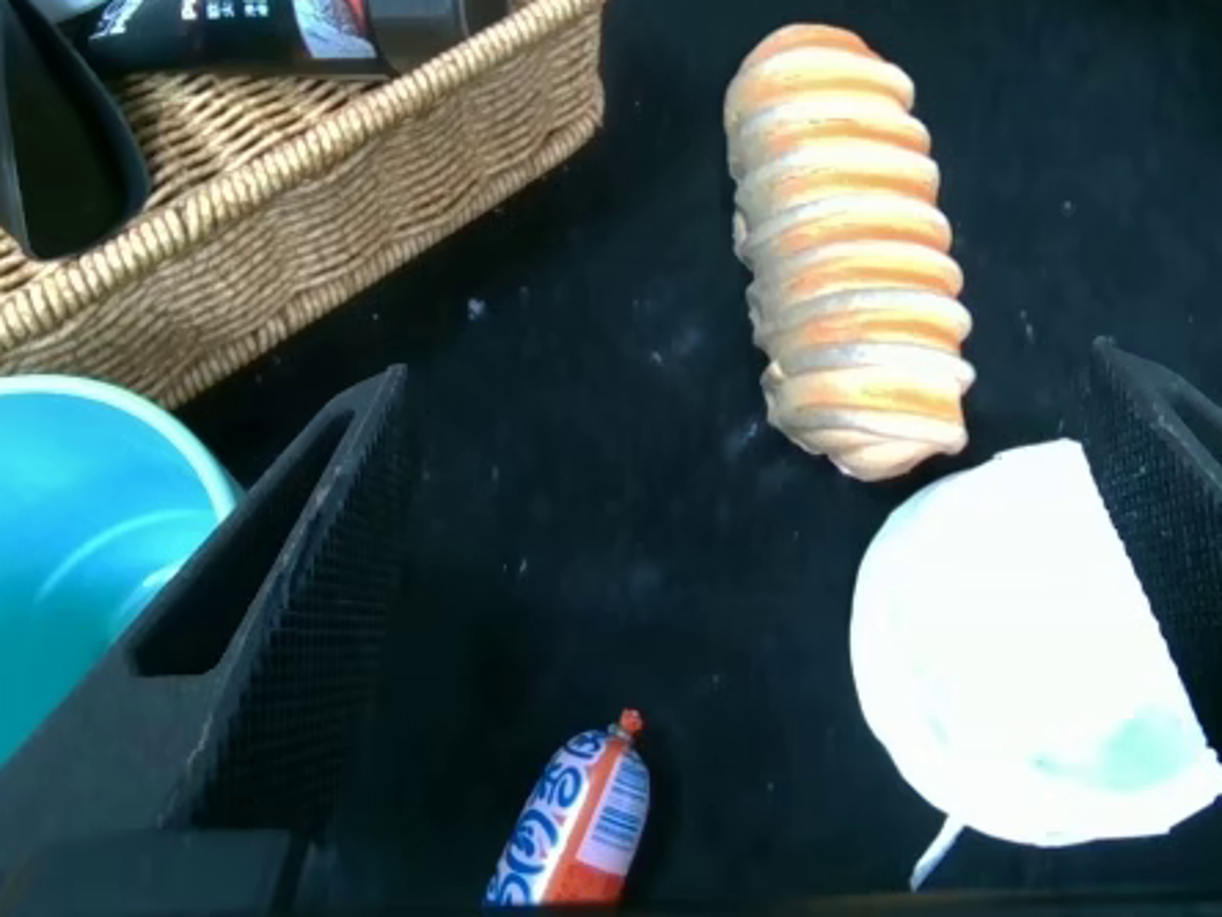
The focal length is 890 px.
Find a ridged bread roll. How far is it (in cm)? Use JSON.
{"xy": [843, 229], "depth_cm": 24.5}
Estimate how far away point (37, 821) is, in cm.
6.4
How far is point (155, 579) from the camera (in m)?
0.225
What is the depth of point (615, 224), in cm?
28.3
